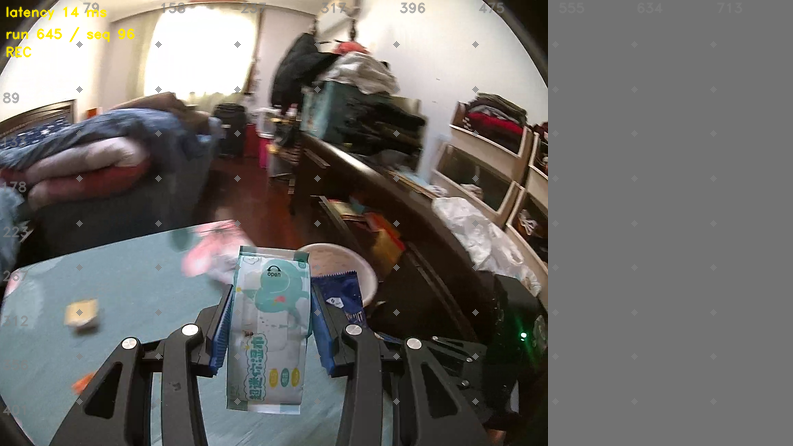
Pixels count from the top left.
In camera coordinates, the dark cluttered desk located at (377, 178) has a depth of 580 mm.
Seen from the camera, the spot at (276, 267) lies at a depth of 110 mm.
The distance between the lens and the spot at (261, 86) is 2404 mm.
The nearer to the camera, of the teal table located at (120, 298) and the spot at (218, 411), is the spot at (218, 411).
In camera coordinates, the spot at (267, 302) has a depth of 99 mm.
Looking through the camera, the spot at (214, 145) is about 1647 mm away.
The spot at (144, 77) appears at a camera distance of 1926 mm.
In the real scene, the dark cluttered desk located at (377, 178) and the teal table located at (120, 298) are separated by 704 mm, point to point.
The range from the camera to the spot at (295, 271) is 111 mm.
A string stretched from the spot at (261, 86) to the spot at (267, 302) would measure 3132 mm.
